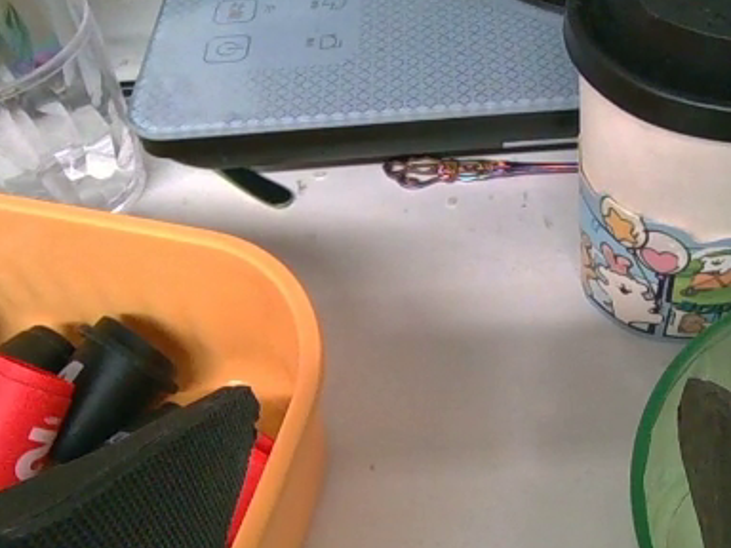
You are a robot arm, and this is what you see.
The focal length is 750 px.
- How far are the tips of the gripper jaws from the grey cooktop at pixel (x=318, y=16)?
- 0.213 m
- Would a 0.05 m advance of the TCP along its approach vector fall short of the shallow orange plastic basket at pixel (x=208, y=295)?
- yes
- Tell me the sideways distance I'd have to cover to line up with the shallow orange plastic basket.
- 0.074 m left
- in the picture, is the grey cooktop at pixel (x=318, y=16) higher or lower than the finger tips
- higher
